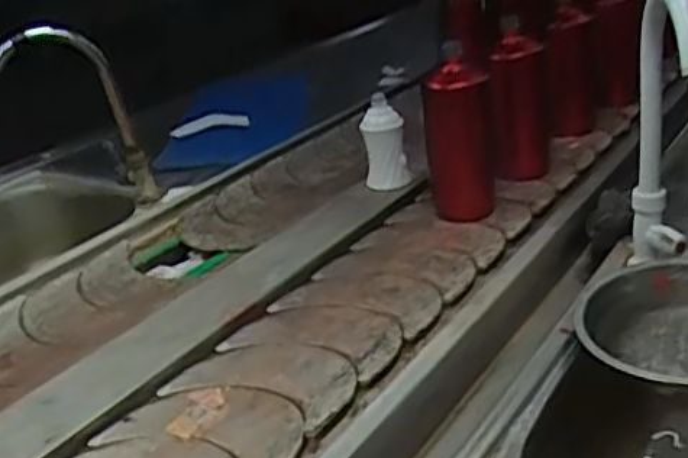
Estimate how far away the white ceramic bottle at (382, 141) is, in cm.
115.4
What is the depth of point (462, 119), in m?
1.009
